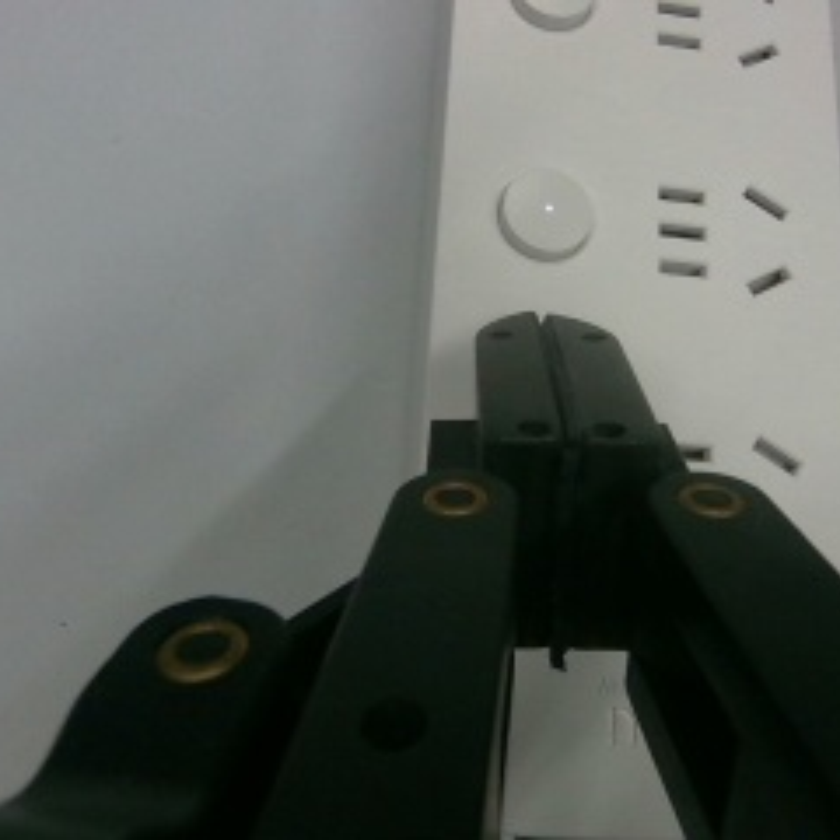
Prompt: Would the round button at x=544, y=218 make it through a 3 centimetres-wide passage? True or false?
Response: True

